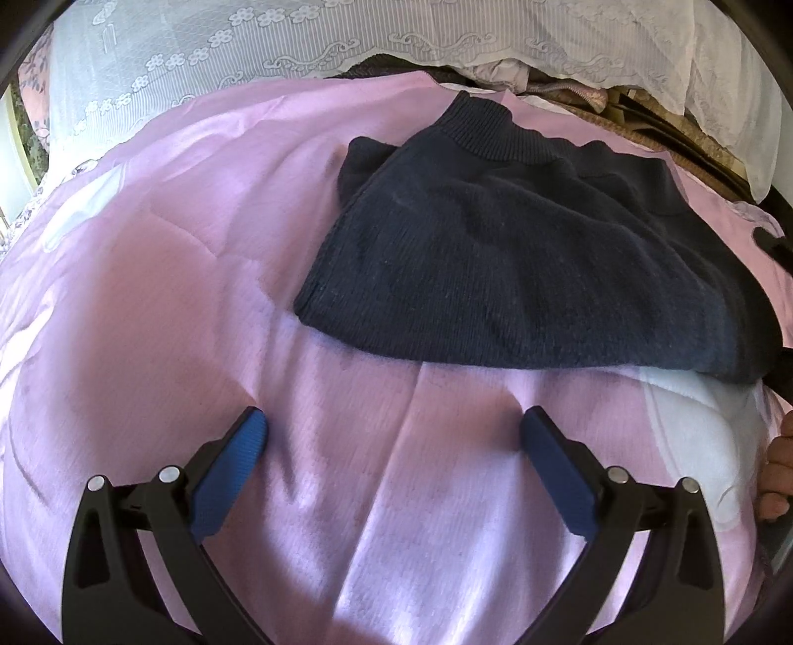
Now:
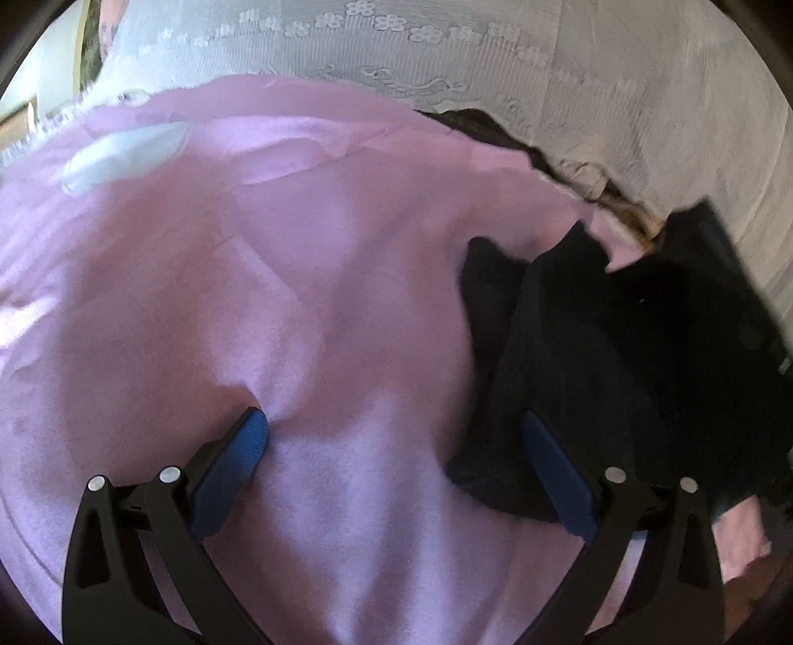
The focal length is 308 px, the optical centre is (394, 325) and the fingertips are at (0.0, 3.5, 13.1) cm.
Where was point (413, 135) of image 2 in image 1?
[304, 95]
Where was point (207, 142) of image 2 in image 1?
[139, 168]
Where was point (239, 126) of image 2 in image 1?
[159, 147]
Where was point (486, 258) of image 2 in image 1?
[363, 153]
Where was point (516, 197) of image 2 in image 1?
[410, 108]
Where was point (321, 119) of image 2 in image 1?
[223, 114]
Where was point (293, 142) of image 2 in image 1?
[201, 140]
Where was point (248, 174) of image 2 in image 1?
[164, 177]
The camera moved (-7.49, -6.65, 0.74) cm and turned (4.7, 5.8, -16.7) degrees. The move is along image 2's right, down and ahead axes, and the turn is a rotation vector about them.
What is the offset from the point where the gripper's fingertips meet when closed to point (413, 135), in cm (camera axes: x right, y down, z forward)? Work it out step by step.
Match in image 1: (304, 95)
Lens distortion: too large to triangulate
Estimated depth ≈ 27.0 cm
Right of the camera ≈ 1.9 cm
Down from the camera ≈ -19.4 cm
Offset = (right, down, depth) − fingertips = (1.9, -19.4, 27.0) − (0.0, 3.5, 13.1) = (1.9, -22.9, 13.9) cm
If I closed now, would that point be between the fingertips? no
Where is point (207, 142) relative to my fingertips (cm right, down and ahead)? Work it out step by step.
Match in image 1: (139, 168)
Lens distortion: too large to triangulate
Estimated depth ≈ 18.3 cm
Right of the camera ≈ -15.3 cm
Down from the camera ≈ -15.0 cm
Offset = (right, down, depth) − fingertips = (-15.3, -15.0, 18.3) − (0.0, 3.5, 13.1) = (-15.3, -18.5, 5.2) cm
If I closed now, would that point be between the fingertips? no
